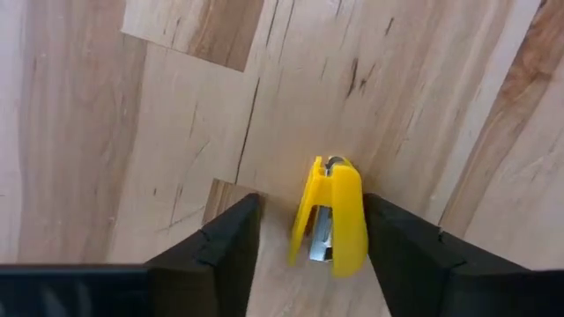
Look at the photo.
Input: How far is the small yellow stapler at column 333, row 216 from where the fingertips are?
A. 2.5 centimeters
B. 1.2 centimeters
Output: A. 2.5 centimeters
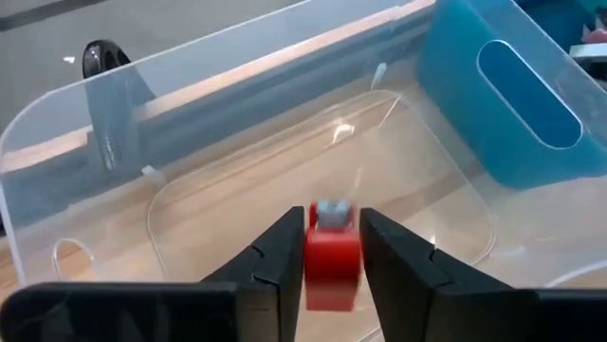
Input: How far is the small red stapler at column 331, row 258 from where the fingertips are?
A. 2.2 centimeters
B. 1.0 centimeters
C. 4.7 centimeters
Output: A. 2.2 centimeters
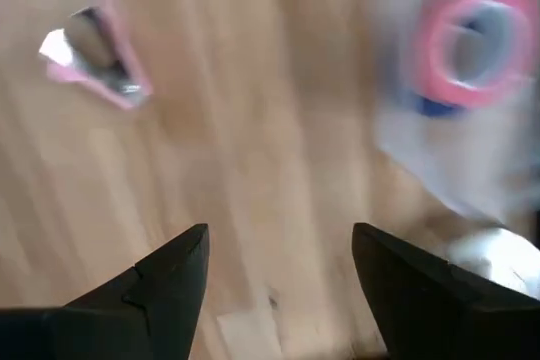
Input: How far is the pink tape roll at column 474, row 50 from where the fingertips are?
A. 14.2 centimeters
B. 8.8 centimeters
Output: A. 14.2 centimeters
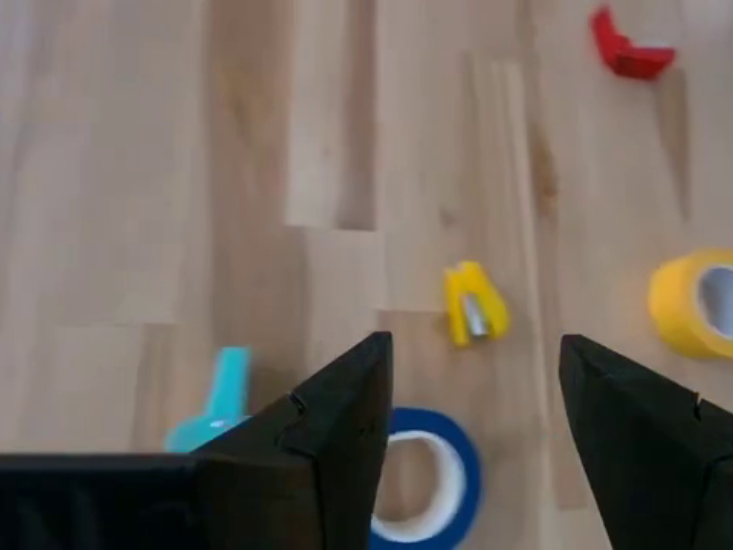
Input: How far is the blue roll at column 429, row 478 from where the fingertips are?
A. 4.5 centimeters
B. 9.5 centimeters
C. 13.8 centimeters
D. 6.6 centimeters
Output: C. 13.8 centimeters
